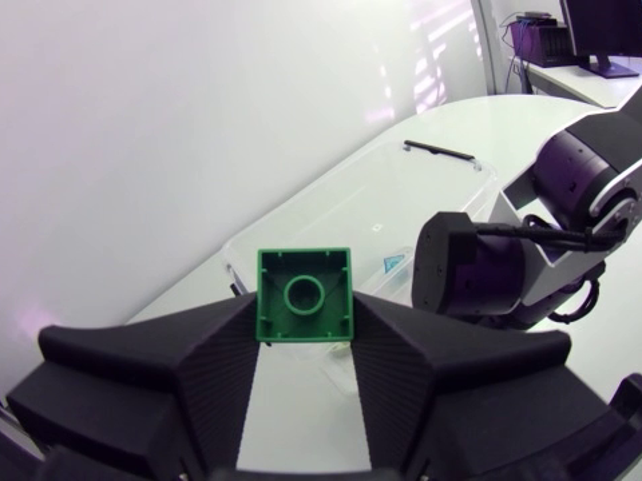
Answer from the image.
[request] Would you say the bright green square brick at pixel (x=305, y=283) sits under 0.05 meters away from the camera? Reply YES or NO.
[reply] NO
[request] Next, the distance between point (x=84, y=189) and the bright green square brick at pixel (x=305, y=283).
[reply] about 0.560 meters
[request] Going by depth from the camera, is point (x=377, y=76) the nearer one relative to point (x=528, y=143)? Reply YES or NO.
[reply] NO
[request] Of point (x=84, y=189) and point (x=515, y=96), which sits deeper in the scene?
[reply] point (x=515, y=96)
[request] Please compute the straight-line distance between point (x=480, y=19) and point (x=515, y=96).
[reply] about 0.285 meters
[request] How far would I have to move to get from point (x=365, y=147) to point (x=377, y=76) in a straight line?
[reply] about 0.227 meters
